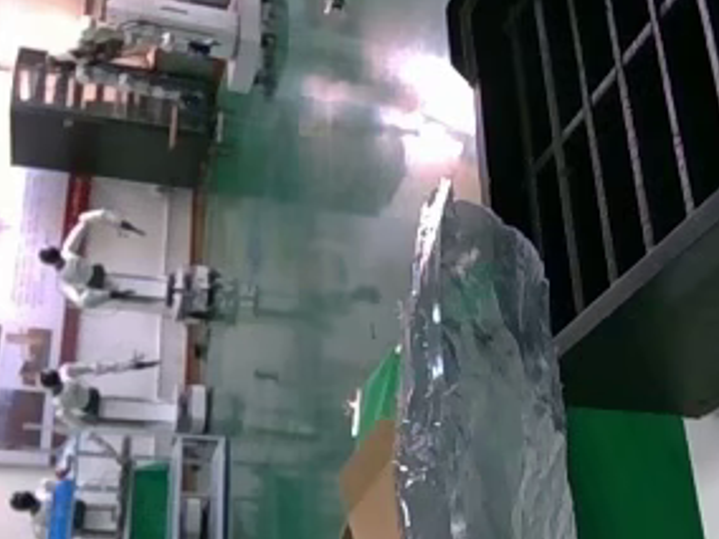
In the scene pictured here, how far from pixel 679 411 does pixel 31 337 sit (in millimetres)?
7796

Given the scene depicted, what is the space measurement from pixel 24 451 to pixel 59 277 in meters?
1.359

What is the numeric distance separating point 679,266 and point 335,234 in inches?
170.43

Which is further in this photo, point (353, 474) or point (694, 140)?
point (353, 474)

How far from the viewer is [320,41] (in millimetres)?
5501

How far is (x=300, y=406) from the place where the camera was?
16.616ft

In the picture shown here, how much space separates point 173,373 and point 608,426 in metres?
7.298

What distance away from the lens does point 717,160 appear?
510 millimetres

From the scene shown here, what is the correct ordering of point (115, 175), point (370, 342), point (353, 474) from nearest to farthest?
point (353, 474) < point (370, 342) < point (115, 175)

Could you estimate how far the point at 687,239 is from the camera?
452 millimetres

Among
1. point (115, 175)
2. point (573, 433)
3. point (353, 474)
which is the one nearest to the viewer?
point (573, 433)

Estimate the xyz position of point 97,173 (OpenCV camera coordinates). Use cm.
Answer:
(-215.9, -77.8, 848.1)

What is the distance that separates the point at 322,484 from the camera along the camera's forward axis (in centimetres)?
447.9

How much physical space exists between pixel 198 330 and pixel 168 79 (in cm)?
198.2

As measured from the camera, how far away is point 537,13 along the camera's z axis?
0.699 m

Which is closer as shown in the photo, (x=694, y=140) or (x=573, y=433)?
(x=694, y=140)

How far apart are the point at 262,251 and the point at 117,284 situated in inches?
72.84

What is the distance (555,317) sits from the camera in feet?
2.018

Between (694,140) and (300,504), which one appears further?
(300,504)

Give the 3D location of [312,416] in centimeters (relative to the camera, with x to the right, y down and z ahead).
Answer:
(-22.5, 71.9, 482.3)

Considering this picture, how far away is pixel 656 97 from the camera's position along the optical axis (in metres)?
0.570

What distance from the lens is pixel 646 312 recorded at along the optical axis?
508 millimetres

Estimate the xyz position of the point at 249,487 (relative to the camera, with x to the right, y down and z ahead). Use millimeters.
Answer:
(-668, 1329, 6005)
